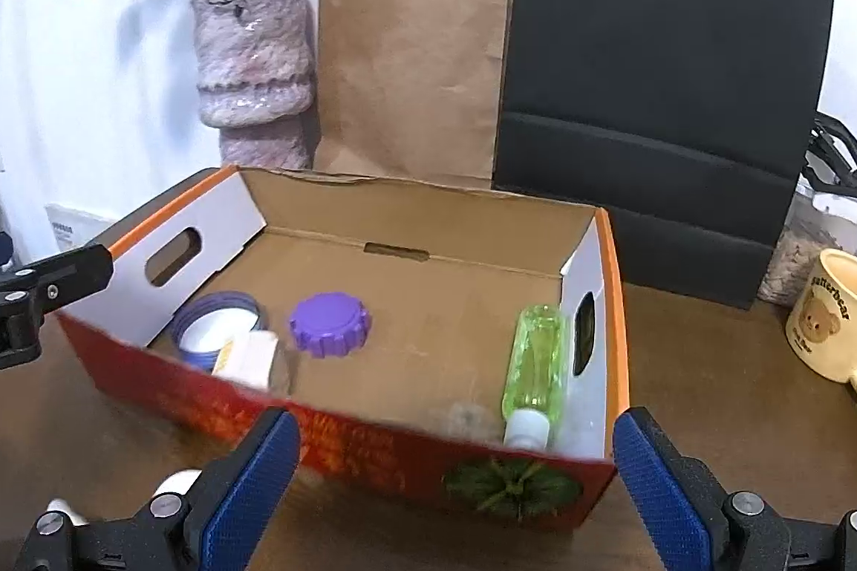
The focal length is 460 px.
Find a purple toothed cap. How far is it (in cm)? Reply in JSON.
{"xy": [329, 324], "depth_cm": 28.4}
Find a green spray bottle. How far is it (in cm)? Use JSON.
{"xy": [533, 368], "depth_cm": 24.9}
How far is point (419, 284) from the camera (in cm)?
35.6
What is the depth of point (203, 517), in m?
0.064
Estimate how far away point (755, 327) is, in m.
0.332
